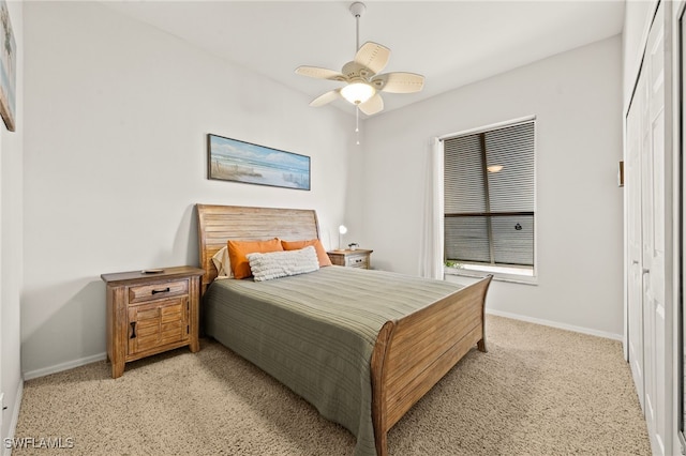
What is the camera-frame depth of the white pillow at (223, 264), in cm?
302.9
